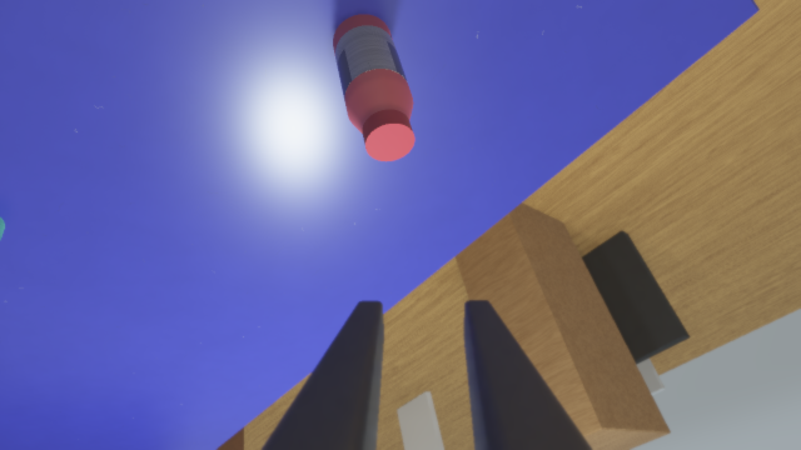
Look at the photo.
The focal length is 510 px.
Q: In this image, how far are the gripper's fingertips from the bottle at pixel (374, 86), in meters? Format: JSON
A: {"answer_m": 0.194}
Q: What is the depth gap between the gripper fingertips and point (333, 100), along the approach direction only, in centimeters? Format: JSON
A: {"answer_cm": 28.4}
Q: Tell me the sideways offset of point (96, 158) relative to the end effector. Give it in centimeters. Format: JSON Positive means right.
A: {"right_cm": -25.5}
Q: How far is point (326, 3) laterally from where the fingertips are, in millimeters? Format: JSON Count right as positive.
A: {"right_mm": -65}
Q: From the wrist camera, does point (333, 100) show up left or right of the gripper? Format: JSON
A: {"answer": "left"}
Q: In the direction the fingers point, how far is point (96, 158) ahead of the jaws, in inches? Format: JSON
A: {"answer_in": 10.0}
